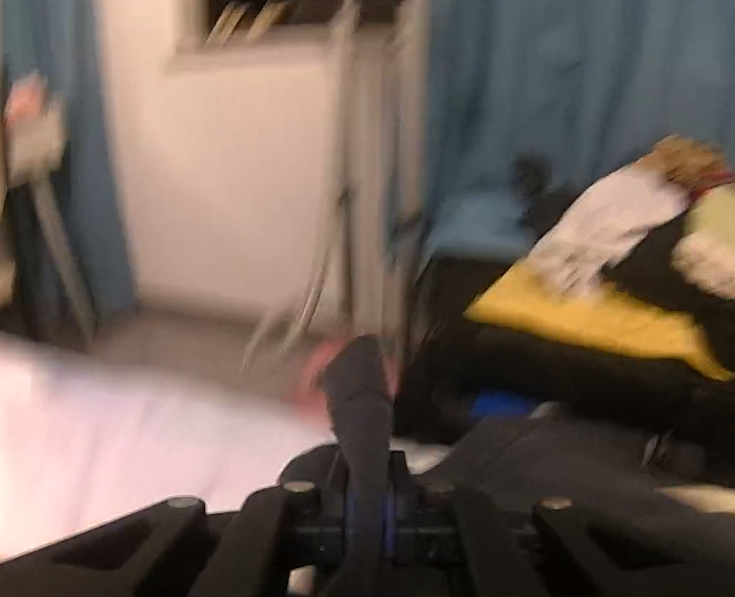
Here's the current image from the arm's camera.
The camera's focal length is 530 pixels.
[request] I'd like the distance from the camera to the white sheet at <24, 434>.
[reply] Around 24.6cm.
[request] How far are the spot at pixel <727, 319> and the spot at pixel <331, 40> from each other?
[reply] Around 100.1cm.
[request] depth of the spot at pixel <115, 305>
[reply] Around 161.4cm.
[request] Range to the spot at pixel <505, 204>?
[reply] Around 104.0cm.
